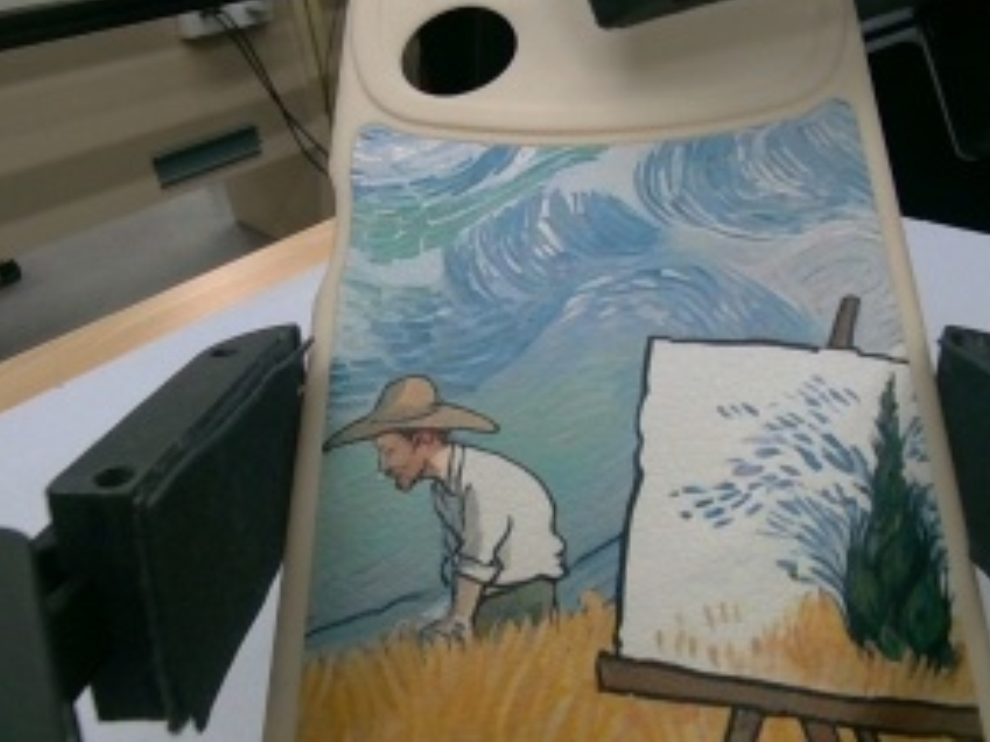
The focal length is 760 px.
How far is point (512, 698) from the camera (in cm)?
7.3
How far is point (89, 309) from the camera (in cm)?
176.5
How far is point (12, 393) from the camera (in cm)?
41.0
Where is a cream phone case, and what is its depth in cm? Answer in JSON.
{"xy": [624, 540], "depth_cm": 7.9}
